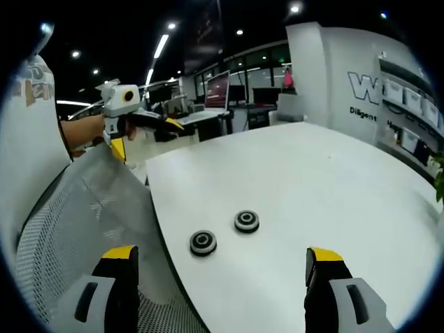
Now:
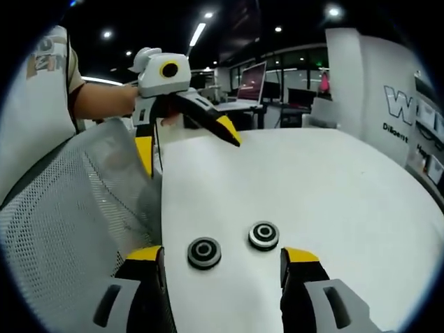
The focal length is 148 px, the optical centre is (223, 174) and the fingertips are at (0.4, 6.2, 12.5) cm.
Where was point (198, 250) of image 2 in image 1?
[198, 240]
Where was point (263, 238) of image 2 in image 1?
[246, 222]
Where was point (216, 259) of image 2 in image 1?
[213, 246]
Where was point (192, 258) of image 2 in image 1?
[194, 247]
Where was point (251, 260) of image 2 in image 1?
[239, 241]
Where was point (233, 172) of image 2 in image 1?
[211, 175]
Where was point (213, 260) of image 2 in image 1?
[211, 246]
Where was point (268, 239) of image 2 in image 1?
[250, 223]
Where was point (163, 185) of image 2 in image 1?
[153, 194]
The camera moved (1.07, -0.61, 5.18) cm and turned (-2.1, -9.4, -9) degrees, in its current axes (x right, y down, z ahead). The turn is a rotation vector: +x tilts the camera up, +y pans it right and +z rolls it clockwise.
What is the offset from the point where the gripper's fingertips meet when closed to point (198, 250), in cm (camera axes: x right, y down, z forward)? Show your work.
Same point in image 1: (198, 240)
Lens distortion: too large to triangulate
Estimated depth ≈ 16.6 cm
Right of the camera ≈ -3.0 cm
Down from the camera ≈ 9.5 cm
From the fingertips = (right, down, depth) - fingertips = (-3.0, 9.5, 16.6) - (0.4, 6.2, 12.5) = (-3.4, 3.3, 4.1) cm
Between the fingers? no
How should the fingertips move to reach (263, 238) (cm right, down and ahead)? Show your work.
Same point in image 1: (246, 222)
Lens distortion: too large to triangulate
Estimated depth ≈ 17.4 cm
Right of the camera ≈ 5.3 cm
Down from the camera ≈ 8.3 cm
From the fingertips = (right, down, depth) - fingertips = (5.3, 8.3, 17.4) - (0.4, 6.2, 12.5) = (4.9, 2.1, 4.9) cm
Between the fingers? no
